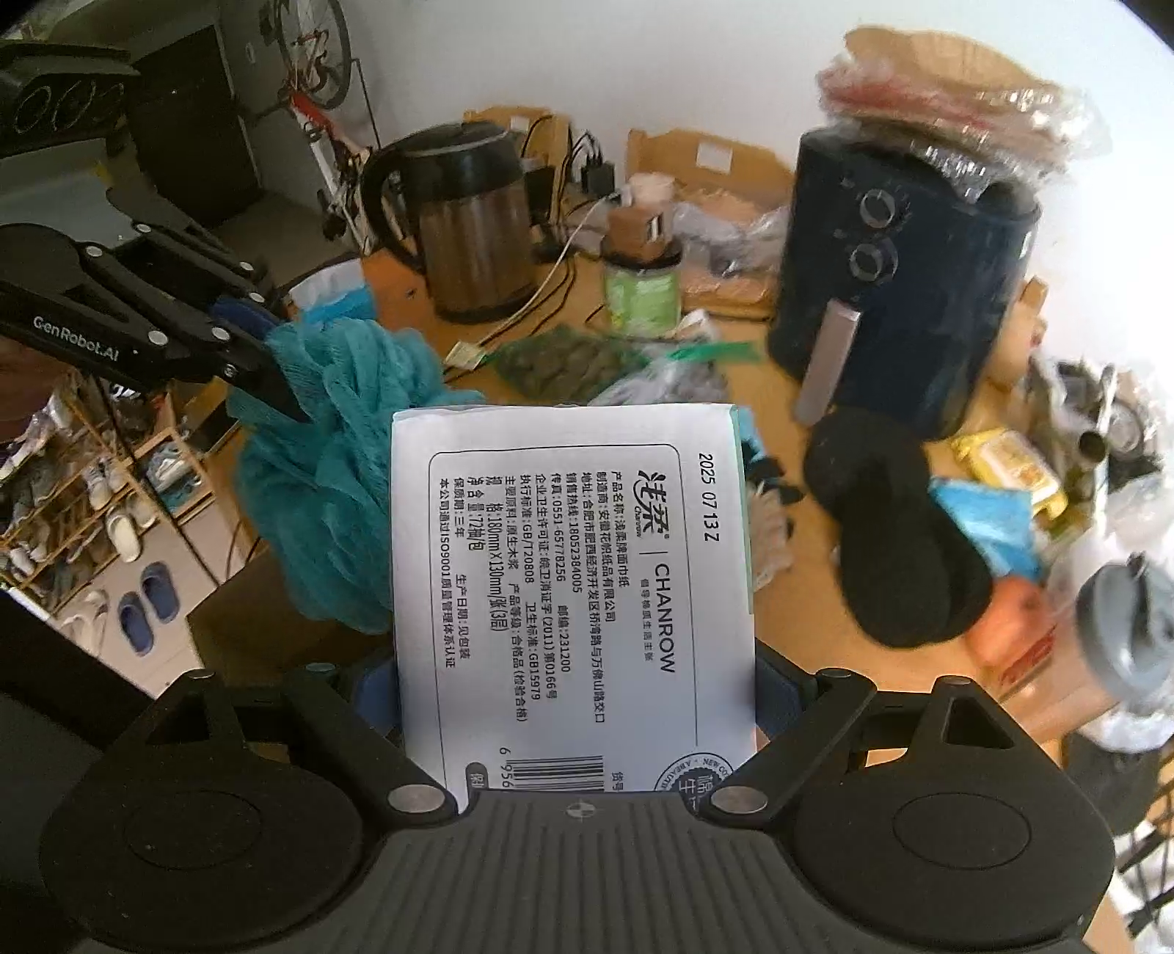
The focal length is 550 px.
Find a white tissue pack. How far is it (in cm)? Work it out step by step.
Location: (573, 573)
Edge pixels: (394, 609), (751, 600)
Size in pixels = sqrt((751 - 394)**2 + (609 - 600)**2) = 357 px
Actual size ~ 7.9 cm
Depth = focal length * actual size / size in pixels = 550 * 7.9 / 357 = 12.2 cm
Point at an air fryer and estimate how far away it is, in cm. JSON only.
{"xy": [903, 272], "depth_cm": 38.9}
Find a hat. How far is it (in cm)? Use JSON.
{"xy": [888, 529], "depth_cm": 34.7}
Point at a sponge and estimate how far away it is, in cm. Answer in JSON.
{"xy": [331, 470], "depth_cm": 16.9}
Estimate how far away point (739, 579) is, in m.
0.120
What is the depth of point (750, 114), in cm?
74.2
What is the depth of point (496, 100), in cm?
115.8
